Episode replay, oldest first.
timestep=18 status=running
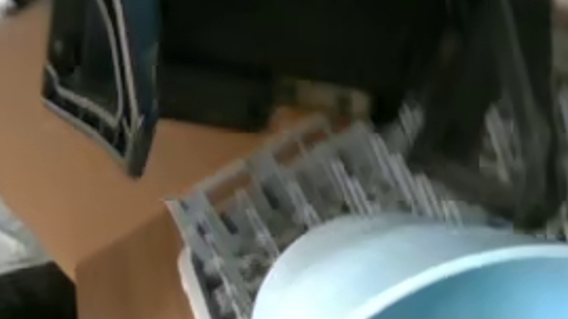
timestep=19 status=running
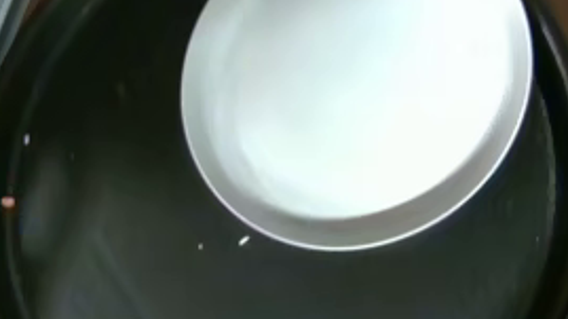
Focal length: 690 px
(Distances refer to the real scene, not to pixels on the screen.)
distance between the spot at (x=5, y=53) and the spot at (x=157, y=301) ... 19.3 centimeters
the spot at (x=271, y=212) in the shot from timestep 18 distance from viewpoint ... 84.2 centimeters
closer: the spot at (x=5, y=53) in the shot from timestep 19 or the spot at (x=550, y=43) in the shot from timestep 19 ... the spot at (x=550, y=43) in the shot from timestep 19
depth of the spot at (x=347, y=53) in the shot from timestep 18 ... 22.5 centimeters
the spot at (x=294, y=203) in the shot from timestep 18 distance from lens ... 83.1 centimeters
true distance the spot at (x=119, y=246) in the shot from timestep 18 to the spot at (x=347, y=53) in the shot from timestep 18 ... 84.3 centimeters
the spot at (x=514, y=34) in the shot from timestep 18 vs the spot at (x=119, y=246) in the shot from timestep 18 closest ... the spot at (x=514, y=34) in the shot from timestep 18
